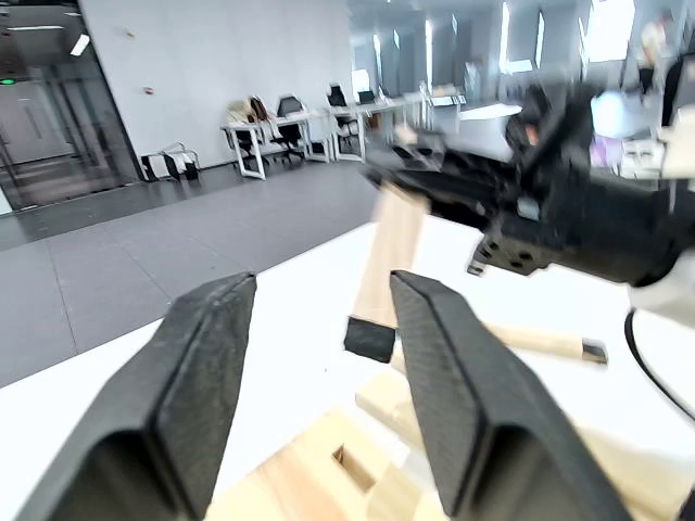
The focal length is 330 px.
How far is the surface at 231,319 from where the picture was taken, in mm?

78

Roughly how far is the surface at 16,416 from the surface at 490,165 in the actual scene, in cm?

51.3

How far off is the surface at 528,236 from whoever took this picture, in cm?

17.1

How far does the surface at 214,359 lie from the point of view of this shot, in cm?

6.8

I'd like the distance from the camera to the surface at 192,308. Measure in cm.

7.1

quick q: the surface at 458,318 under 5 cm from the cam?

no

